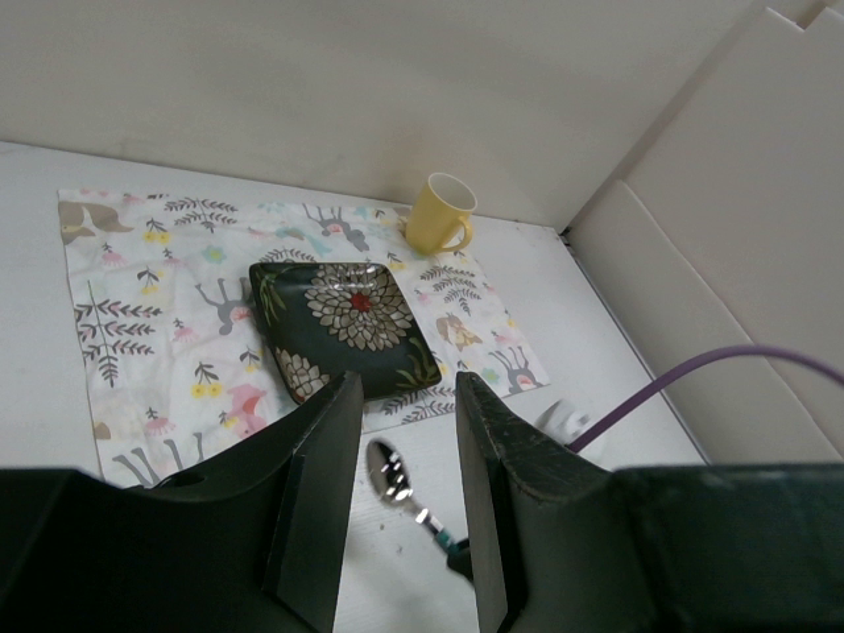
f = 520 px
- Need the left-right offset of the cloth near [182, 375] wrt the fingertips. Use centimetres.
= 22.3 left
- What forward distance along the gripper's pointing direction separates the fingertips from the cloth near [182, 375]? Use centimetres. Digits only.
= 18.7
